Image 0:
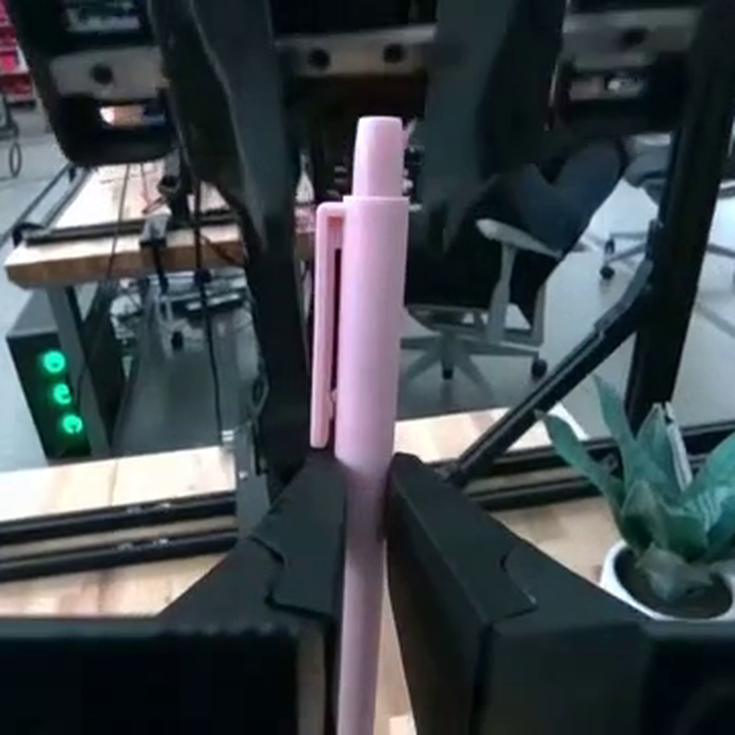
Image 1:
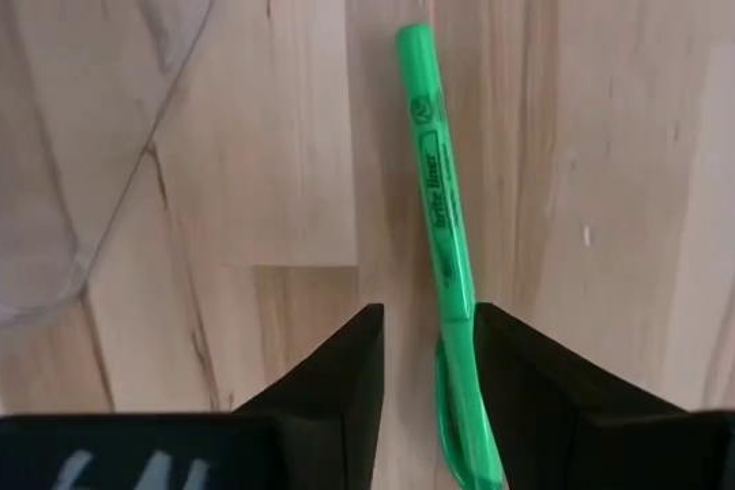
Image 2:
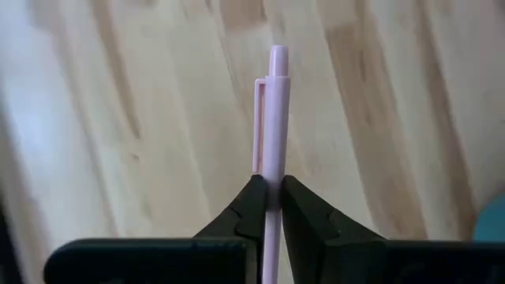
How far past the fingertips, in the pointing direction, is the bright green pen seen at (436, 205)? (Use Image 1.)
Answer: 0.6 in
